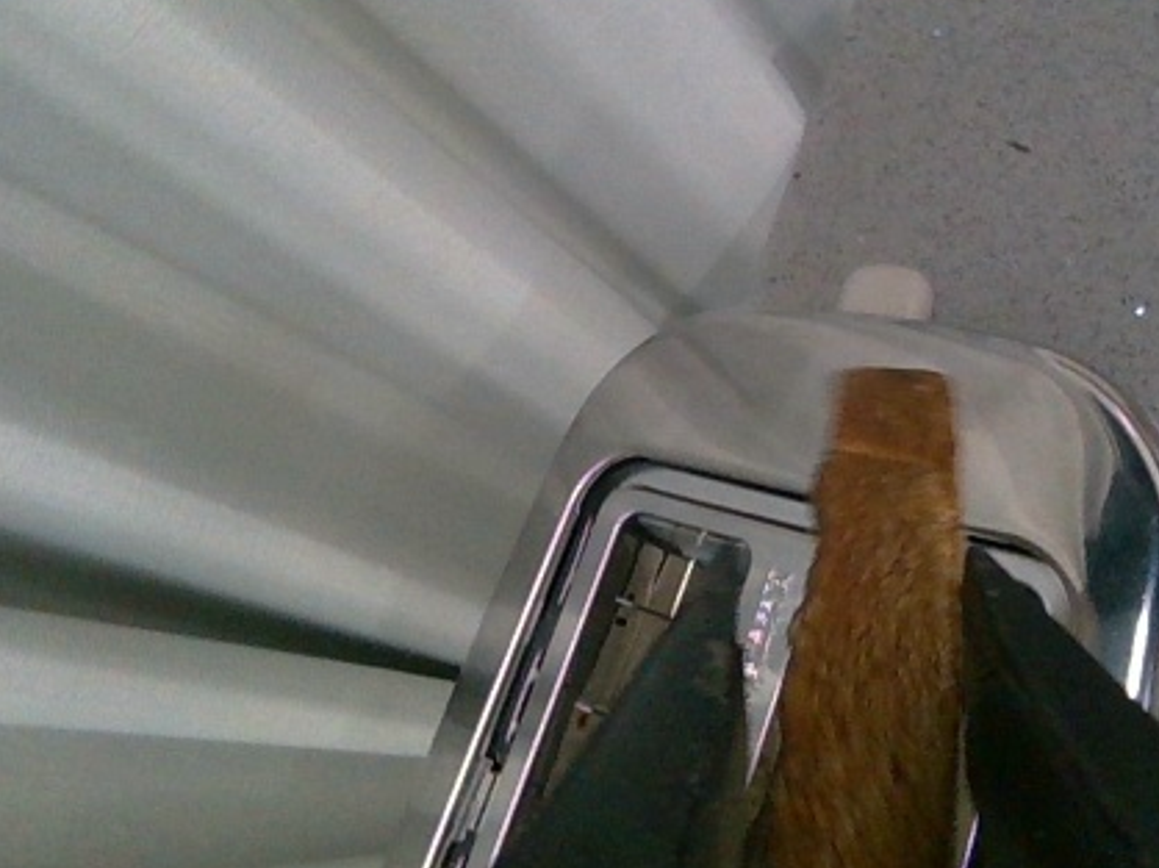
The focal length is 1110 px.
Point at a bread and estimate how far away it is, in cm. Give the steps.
Pixel: (869, 678)
Edges: (790, 668), (960, 688)
Size in pixels = sqrt((960 - 790)^2 + (688 - 668)^2) = 171 px
Actual size ≈ 1.4 cm
Depth = focal length * actual size / size in pixels = 1110 * 1.4 / 171 = 9.1 cm
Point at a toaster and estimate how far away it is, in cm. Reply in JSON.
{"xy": [1107, 511], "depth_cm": 19.6}
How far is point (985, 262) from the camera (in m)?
0.440
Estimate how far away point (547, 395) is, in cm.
43.2
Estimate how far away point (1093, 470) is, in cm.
20.0
